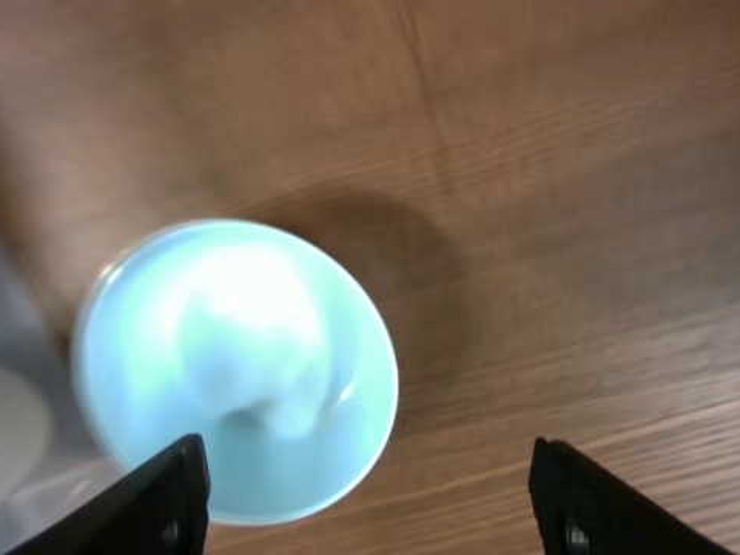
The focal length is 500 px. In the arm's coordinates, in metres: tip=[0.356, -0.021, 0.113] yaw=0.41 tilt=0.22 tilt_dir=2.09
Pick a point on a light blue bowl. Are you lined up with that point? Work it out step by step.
Light blue bowl: at (235, 352)
Going straight down, the gripper lands at: (390, 297)
Gap right in the image ≈ -0.069 m
Gap up in the image ≈ -0.027 m
Image right, in the arm's axes = (cos(yaw), sin(yaw)) = (cos(0.41), sin(0.41)) = (0.917, 0.399)
Image up, in the arm's axes = (-sin(yaw), cos(yaw)) = (-0.399, 0.917)
Move = gap right · image right + gap up · image up = -0.069 · (0.917, 0.399) + (-0.027) · (-0.399, 0.917) = (-0.053, -0.052) m
Target = tip + move = (0.356, -0.021) + (-0.053, -0.052) = (0.303, -0.073) m
Distance to move = √((-0.053)² + (-0.052)²) = 0.074 m
Lined up (within 0.02 m)? 0.074 ≥ 0.02, so no
